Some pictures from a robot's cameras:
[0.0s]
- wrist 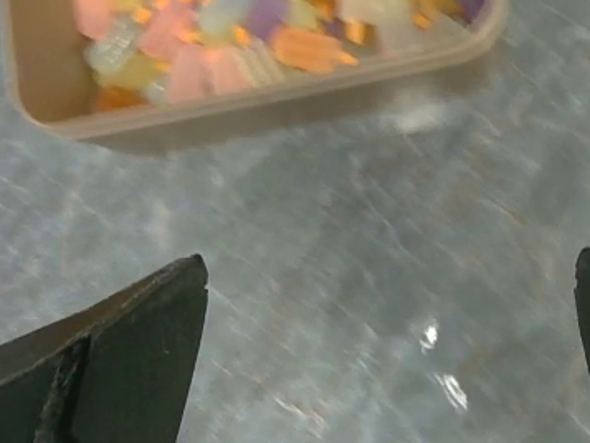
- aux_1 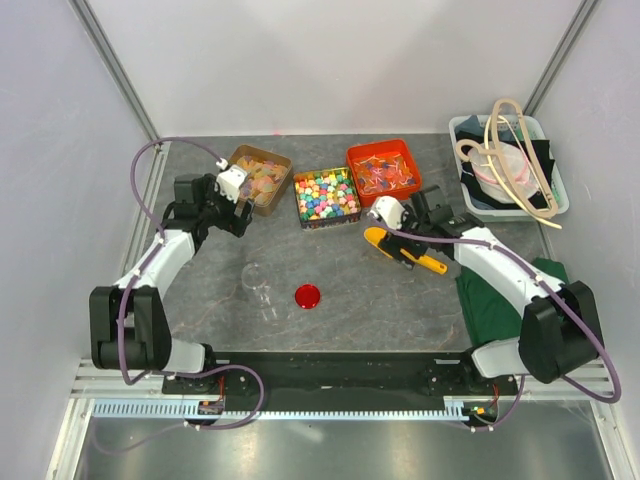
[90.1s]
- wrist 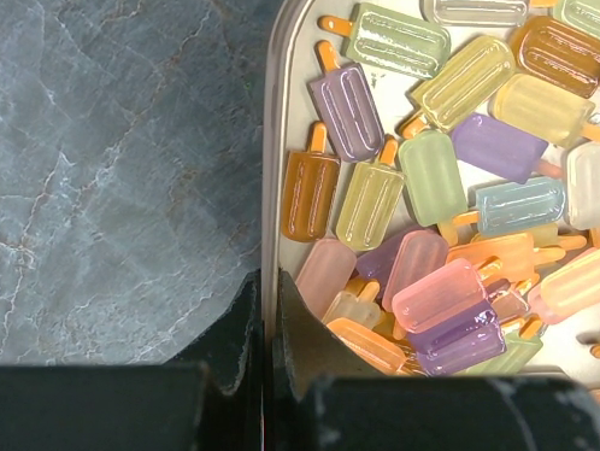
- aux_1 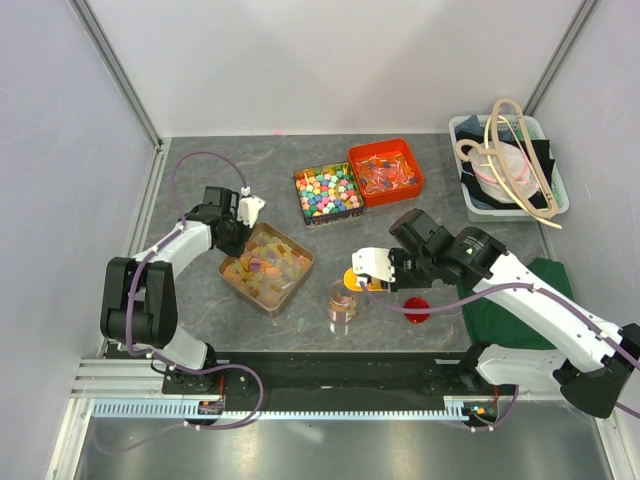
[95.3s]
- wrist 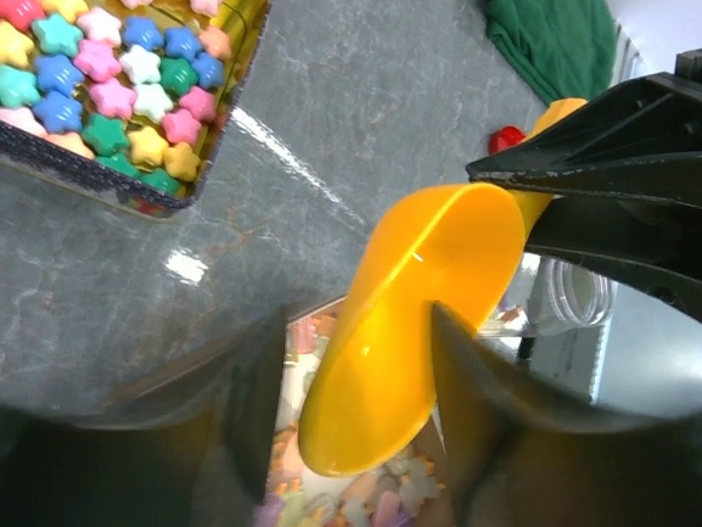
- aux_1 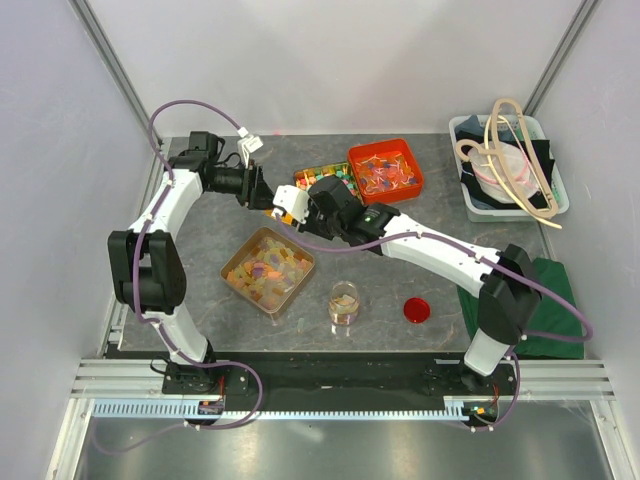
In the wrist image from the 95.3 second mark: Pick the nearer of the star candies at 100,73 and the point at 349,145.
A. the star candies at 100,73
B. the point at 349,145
A. the star candies at 100,73
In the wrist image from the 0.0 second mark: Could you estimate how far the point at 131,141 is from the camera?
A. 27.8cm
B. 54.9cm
A. 27.8cm
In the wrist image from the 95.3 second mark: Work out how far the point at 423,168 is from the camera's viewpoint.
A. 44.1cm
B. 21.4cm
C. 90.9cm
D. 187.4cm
A. 44.1cm
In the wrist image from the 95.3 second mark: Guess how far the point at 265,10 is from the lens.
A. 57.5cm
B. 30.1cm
B. 30.1cm
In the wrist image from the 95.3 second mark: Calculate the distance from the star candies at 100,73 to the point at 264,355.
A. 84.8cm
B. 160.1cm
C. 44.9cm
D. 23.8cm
D. 23.8cm
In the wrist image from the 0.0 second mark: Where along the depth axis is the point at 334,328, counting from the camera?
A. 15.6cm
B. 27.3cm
B. 27.3cm
